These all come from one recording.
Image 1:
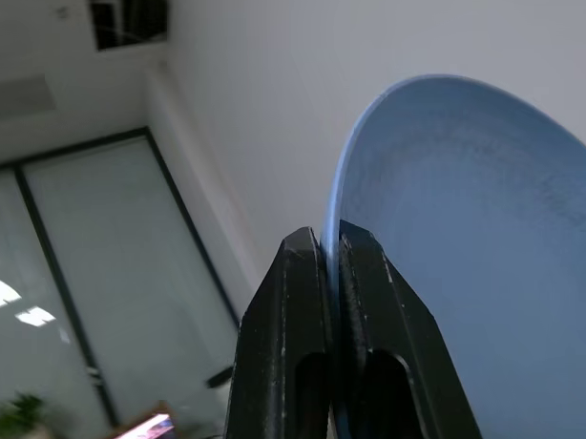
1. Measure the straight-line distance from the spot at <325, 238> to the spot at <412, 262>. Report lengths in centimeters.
6.3
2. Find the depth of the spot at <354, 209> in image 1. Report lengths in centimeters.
11.6
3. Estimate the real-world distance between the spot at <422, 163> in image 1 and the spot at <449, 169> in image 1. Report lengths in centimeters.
1.8
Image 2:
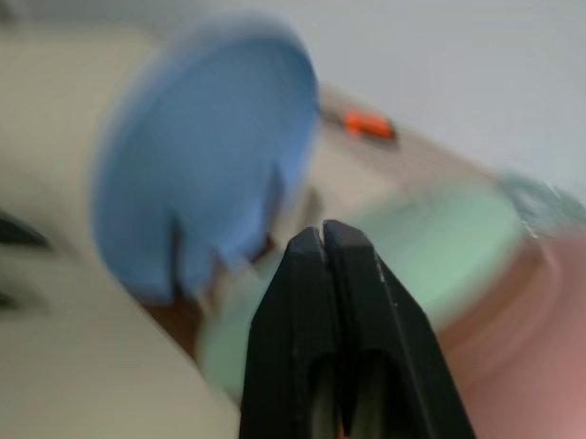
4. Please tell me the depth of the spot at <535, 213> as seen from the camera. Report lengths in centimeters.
51.1
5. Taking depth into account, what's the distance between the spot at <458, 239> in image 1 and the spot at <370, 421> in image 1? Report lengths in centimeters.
10.3
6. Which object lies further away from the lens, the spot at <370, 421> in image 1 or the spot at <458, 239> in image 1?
spot at <458, 239> in image 1
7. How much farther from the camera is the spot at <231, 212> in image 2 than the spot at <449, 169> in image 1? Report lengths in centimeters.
14.8
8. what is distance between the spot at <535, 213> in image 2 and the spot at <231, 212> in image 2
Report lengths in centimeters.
43.0
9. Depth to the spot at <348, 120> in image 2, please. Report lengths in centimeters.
64.8
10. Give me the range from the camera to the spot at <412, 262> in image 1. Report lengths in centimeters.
13.3
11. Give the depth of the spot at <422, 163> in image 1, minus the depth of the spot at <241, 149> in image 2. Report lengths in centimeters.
-13.2
